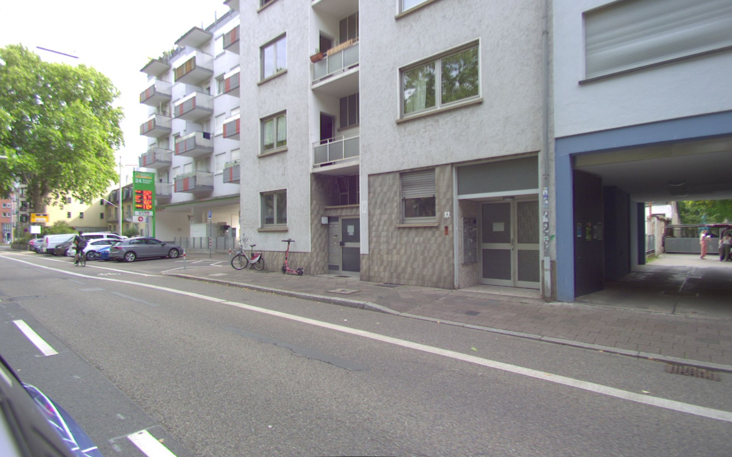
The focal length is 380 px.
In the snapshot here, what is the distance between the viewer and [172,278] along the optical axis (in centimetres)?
1422

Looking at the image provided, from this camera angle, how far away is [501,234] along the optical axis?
32.5 feet

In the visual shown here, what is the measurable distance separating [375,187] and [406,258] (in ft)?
7.37

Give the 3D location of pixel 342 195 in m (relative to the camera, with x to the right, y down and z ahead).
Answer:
(-0.65, -1.15, 14.14)

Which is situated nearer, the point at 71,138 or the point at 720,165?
the point at 720,165

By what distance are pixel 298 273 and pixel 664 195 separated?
1422cm

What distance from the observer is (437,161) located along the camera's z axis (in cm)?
973

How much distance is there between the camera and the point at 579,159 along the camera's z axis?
7911 mm

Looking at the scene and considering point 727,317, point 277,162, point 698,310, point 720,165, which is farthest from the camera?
point 277,162

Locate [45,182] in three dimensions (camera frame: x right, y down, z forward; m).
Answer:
(-46.31, -6.35, 56.03)

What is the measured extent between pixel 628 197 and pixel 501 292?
8056 millimetres

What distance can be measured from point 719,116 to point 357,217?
29.1 ft

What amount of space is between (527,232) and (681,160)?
3325 mm

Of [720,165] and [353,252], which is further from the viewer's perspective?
[353,252]

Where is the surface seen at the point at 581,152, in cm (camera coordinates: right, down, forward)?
(451, -148, 774)

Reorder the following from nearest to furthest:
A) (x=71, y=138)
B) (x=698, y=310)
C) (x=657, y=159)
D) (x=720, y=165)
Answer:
(x=698, y=310) < (x=657, y=159) < (x=720, y=165) < (x=71, y=138)

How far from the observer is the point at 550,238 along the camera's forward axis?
788 cm

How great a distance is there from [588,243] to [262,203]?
1125 cm

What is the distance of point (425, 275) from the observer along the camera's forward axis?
392 inches

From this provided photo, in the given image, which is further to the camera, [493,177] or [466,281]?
[466,281]

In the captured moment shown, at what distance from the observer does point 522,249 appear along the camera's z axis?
9.59m

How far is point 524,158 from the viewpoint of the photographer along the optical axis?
857 cm

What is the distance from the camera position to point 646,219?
17620mm
